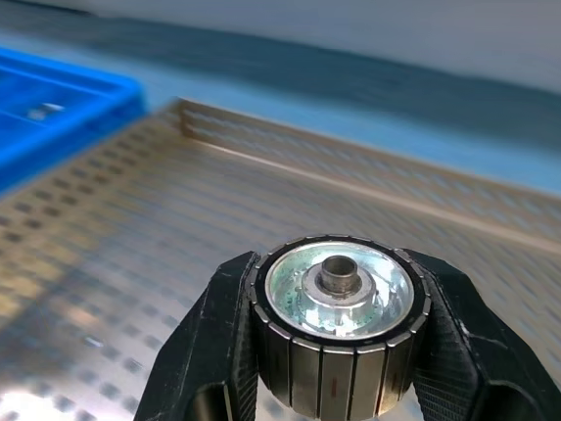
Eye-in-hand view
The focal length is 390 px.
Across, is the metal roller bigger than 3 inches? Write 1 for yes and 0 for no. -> 0
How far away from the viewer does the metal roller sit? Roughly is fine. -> Somewhere near 3 inches.
